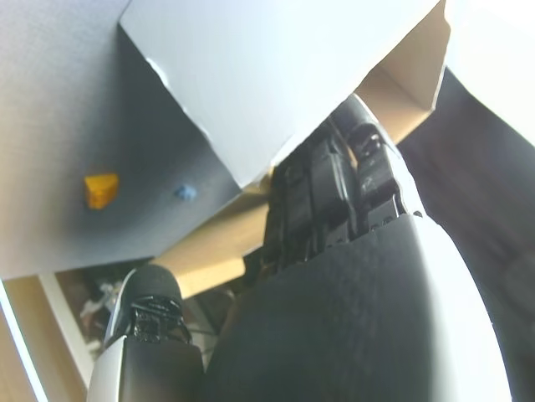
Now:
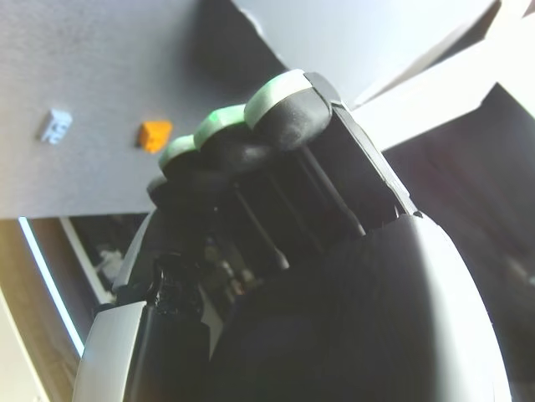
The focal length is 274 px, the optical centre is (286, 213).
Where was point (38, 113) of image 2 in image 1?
out of view
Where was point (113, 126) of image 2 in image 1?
[47, 187]
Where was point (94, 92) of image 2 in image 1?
[12, 157]
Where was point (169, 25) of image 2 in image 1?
[85, 80]
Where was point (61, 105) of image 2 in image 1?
out of view
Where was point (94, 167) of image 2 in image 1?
[38, 229]
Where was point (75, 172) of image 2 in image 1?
[15, 236]
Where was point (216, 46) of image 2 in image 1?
[152, 94]
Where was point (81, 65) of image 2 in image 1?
out of view
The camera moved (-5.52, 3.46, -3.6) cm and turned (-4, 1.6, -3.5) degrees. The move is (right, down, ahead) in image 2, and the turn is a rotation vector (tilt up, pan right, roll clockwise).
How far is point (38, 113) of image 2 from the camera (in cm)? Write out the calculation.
In image 1: out of view, so can't triangulate
Depth by eye ≈ 23.5 cm
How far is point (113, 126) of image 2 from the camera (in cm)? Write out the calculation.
In image 1: (47, 187)
Lens distortion: small
Without the rotation = (47, 187) rotated by (4, -1.6, 3.5) degrees = (33, 151)
Shift in x = 33 - 113 = -80 px
Pixels from centre = 33 - 286 = -253 px
Depth = (focal length * move right - pixels from centre * move ahead) / shift = (274 * (-5.52) - (-253) * (-3.6)) / (-80) = (-1512.48 - 910.8) / (-80) = -2423.28 / (-80) = 30.3 cm
